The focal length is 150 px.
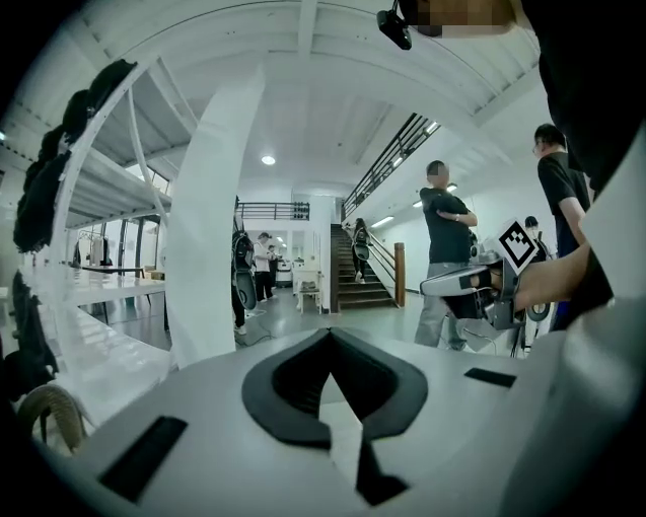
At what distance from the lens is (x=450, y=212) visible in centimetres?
92.5

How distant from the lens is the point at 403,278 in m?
2.973

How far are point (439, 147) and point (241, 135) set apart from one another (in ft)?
8.047

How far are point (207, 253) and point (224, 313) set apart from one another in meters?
0.313

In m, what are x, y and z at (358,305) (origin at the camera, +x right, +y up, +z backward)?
(0.708, -0.948, -2.955)

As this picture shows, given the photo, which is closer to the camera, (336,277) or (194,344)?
(194,344)

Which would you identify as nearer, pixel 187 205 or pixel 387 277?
pixel 187 205

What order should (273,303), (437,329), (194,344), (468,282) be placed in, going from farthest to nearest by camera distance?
(273,303), (437,329), (194,344), (468,282)

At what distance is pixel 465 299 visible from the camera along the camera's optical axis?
0.596 feet

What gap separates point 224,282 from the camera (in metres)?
0.687

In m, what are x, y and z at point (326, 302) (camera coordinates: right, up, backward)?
(0.054, -0.799, -2.711)

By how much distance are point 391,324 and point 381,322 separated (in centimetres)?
16.0

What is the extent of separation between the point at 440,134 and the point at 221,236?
2768 millimetres

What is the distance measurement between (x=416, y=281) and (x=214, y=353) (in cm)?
499.1

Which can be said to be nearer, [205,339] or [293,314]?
[205,339]

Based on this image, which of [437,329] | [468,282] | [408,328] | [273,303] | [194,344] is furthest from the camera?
[273,303]

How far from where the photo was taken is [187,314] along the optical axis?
485 mm

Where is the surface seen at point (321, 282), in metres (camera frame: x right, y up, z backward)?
(-0.019, -0.443, -2.819)

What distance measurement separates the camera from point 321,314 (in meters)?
2.628

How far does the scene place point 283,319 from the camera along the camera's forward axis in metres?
2.309

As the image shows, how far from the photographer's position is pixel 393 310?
2735 mm

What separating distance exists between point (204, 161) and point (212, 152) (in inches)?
2.29

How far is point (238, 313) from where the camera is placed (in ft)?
5.507
